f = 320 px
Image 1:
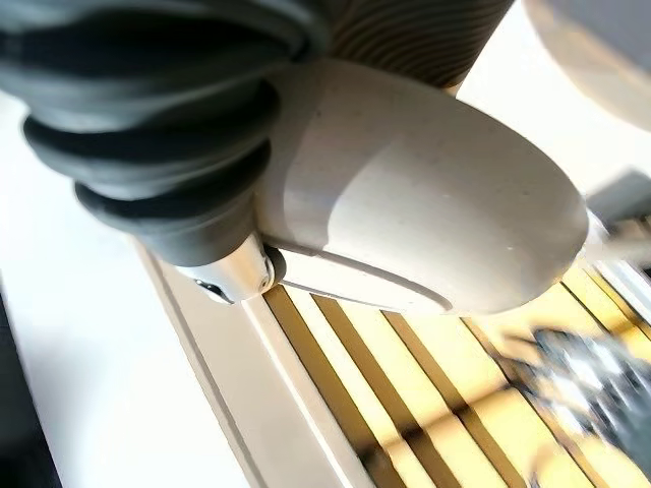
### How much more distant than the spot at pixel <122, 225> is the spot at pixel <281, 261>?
approximately 41 millimetres

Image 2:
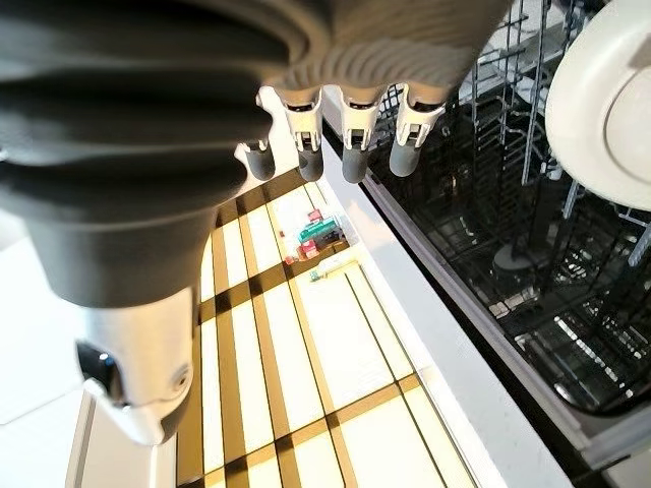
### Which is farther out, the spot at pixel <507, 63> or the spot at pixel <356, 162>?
the spot at pixel <507, 63>

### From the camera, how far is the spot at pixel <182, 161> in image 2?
approximately 58 millimetres

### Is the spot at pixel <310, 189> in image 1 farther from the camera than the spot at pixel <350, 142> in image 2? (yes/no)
no

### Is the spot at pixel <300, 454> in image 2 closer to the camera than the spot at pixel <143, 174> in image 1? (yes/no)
no

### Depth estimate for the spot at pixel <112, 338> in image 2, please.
approximately 67 millimetres

